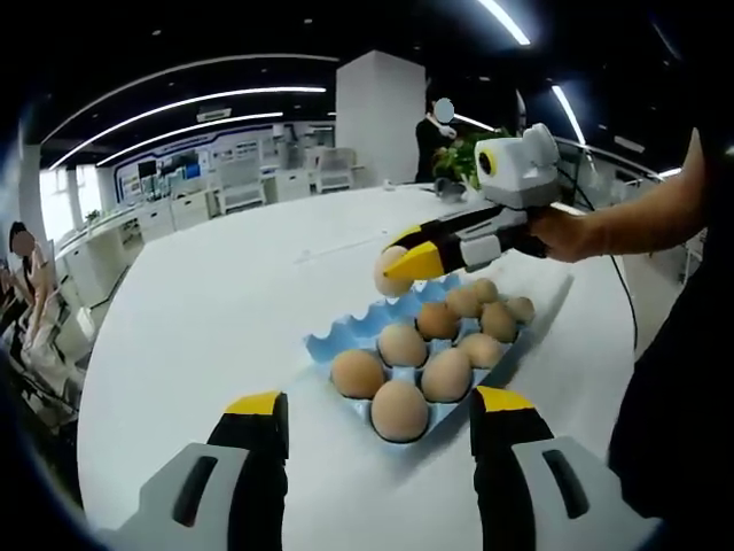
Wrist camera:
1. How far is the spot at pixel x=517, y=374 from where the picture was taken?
~218 millimetres
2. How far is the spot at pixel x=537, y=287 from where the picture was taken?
~373 millimetres
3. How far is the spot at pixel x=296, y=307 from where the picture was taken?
~328 millimetres
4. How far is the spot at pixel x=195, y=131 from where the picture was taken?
~4107 millimetres
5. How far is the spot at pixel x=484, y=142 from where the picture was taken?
~186 millimetres
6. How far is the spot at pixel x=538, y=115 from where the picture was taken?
~3597 millimetres
